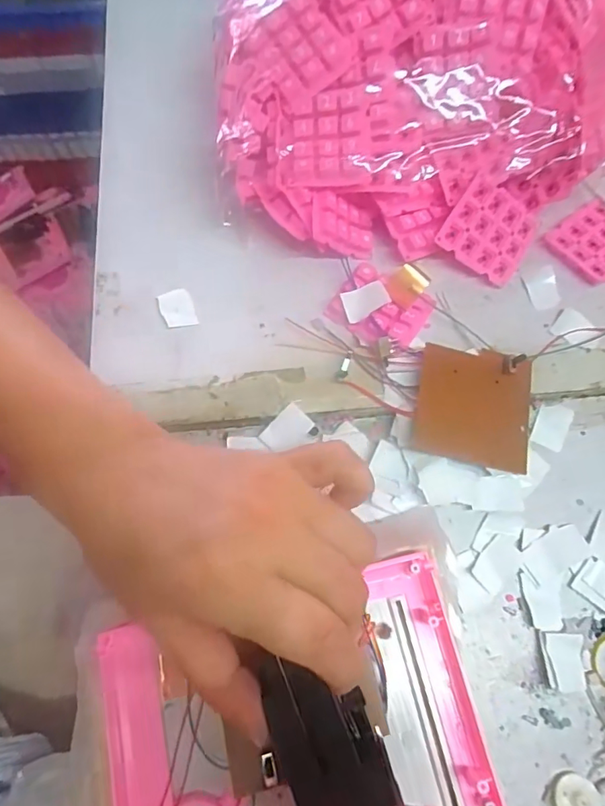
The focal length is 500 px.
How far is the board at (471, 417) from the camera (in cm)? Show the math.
Edges: (487, 351), (487, 468)
Actual size ≈ 7.2 cm
Size in pixels = 468 − 351 = 117 px
Depth = focal length × actual size ÷ size in pixels = 500 × 7.2 ÷ 117 = 30.8 cm
